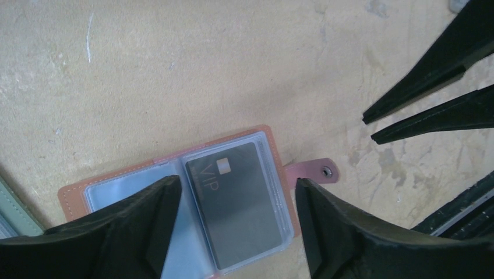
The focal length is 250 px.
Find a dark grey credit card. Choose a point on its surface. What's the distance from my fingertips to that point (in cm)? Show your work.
Where the fingertips would meet: pixel (237, 182), depth ≈ 14.8 cm
Dark grey credit card: pixel (225, 172), depth ≈ 18.6 cm
Forward = object depth − fingertip depth = 18.6 − 14.8 = 3.8 cm
Right of the fingertips ≈ -1.1 cm
Down from the fingertips ≈ -0.1 cm
Distance = √(forward² + right² + down²) = √(3.8² + (-1.1)² + (-0.1)²) = 4.0 cm
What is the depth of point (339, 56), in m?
0.253
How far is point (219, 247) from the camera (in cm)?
18.3
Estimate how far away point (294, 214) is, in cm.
22.8
